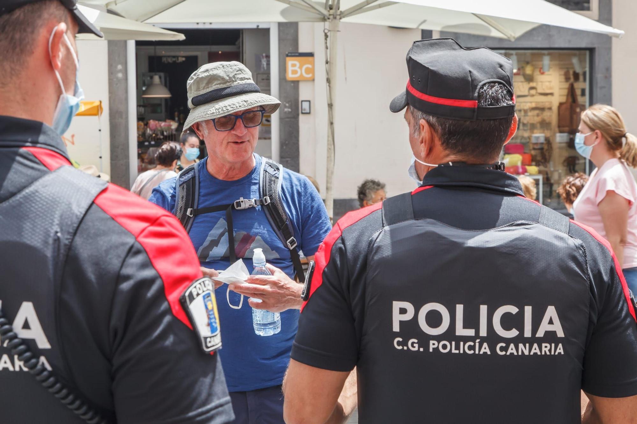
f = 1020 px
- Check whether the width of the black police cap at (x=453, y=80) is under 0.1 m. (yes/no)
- no
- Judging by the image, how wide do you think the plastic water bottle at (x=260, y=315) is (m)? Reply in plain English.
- The plastic water bottle at (x=260, y=315) has a width of 0.07 m.
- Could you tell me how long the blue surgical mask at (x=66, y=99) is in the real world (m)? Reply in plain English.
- The estimate for the length of the blue surgical mask at (x=66, y=99) is 0.17 m.
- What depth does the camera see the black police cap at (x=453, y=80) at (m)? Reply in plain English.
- The black police cap at (x=453, y=80) has a depth from the camera of 1.91 m.
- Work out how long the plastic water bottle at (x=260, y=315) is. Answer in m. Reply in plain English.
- The overall length of the plastic water bottle at (x=260, y=315) works out to 0.22 m.
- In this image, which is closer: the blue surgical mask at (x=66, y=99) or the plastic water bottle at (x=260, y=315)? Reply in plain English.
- Of the two, the blue surgical mask at (x=66, y=99) and the plastic water bottle at (x=260, y=315), the one nearest the camera is the blue surgical mask.
